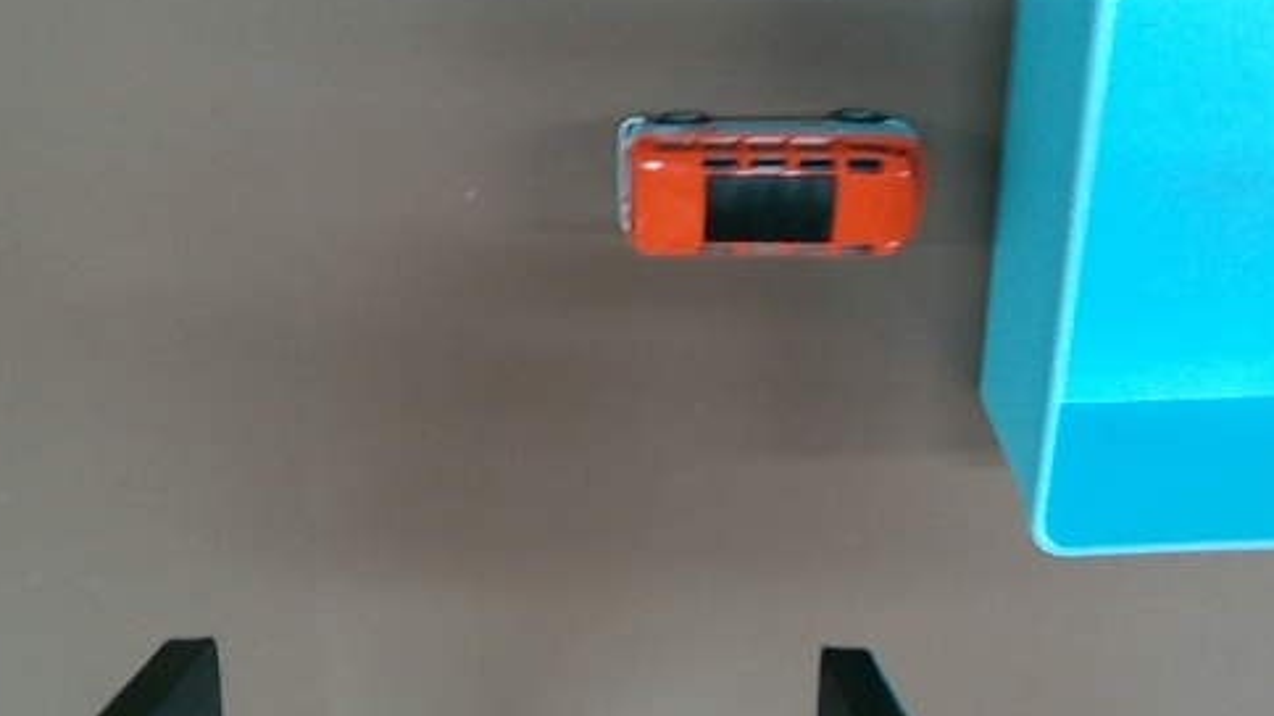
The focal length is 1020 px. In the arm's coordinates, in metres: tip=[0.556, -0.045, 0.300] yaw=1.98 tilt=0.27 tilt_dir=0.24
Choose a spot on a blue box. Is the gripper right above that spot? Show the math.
Blue box: at (1206, 375)
Going straight down, the gripper lands at: (594, 178)
Offset right in the image: about 0.281 m
Offset up in the image: about -0.093 m
Image right, in the arm's axes = (cos(yaw), sin(yaw)) = (cos(1.98), sin(1.98)) = (-0.398, 0.917)
Image up, in the arm's axes = (-sin(yaw), cos(yaw)) = (-0.917, -0.398)
Move = offset right * image right + offset up * image up = 0.281 * (-0.398, 0.917) + (-0.093) * (-0.917, -0.398) = (-0.027, 0.295) m
Target = tip + move = (0.556, -0.045) + (-0.027, 0.295) = (0.529, 0.250) m
Distance to move = sqrt((-0.027)^2 + 0.295^2) = 0.296 m
Lined up (within 0.02 m)? 0.296 >= 0.02, so no
